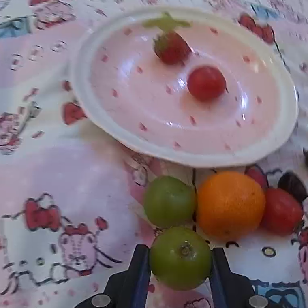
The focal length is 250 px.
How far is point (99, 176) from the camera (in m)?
0.154
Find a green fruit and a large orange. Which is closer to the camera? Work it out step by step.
Green fruit: at (181, 258), depth ≈ 10.4 cm
Large orange: at (230, 205), depth ≈ 13.7 cm
Compare the depths: 10.4 < 13.7
Closer: green fruit
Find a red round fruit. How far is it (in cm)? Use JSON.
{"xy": [206, 83], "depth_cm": 18.8}
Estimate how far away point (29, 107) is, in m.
0.166
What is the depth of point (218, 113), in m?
0.206
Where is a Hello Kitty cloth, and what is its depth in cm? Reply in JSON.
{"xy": [35, 174], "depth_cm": 14.0}
